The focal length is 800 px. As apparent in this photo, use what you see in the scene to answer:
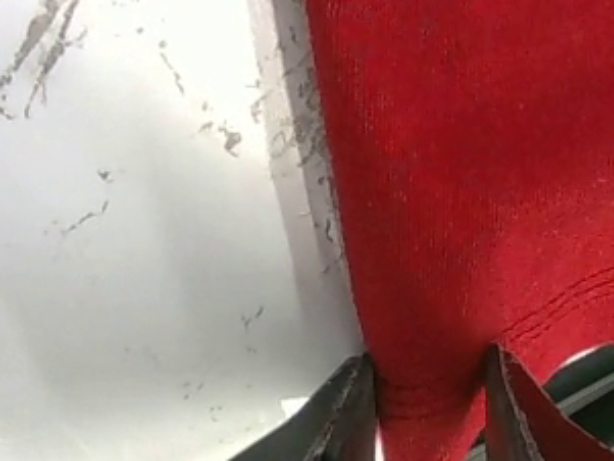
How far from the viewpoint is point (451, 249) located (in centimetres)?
13.4

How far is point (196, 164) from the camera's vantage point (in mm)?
122

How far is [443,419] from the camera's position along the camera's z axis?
0.151 meters

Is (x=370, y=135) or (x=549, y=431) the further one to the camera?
(x=370, y=135)

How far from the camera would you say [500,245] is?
13.7cm

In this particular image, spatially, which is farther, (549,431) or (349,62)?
(349,62)

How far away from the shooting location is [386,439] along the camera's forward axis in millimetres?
153

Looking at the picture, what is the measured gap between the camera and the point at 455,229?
13.3cm

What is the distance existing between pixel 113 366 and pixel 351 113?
0.054m

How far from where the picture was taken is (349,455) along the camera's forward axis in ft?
0.347

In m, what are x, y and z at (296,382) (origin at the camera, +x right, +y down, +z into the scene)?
(-0.002, 0.028, 0.146)

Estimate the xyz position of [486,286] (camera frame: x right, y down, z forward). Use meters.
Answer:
(0.032, 0.010, 0.139)

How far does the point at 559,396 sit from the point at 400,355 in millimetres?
68

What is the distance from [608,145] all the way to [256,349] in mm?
73

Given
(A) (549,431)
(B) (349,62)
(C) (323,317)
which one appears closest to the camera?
(A) (549,431)

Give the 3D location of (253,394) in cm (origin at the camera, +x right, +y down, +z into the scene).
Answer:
(-0.9, 2.9, 14.3)

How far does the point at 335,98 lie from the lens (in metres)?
0.122

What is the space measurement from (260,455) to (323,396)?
0.024 metres

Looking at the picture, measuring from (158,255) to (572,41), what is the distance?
0.077 meters

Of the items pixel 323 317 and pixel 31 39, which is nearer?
pixel 31 39

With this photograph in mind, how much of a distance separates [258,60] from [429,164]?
0.032 m

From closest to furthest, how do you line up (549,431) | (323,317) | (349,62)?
(549,431) → (349,62) → (323,317)

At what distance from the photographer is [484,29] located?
12.7 cm
